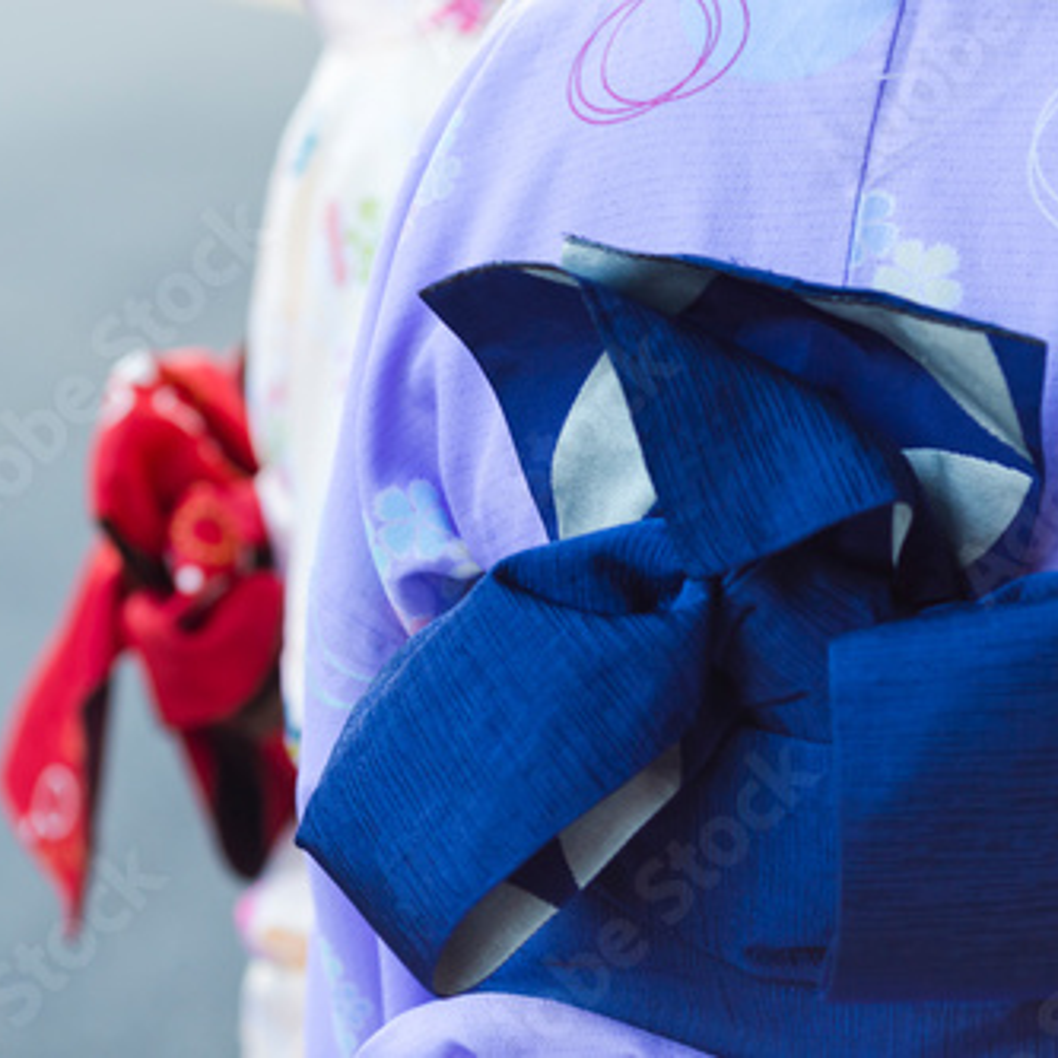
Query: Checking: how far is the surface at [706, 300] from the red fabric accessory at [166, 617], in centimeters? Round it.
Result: Close to 70 cm.
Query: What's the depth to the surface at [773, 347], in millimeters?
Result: Its depth is about 924 mm.
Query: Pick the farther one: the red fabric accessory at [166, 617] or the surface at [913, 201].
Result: The red fabric accessory at [166, 617] is further.
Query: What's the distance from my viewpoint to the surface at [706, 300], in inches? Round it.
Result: Its depth is about 36 in.
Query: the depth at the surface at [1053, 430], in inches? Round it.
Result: Estimated at 36 in.
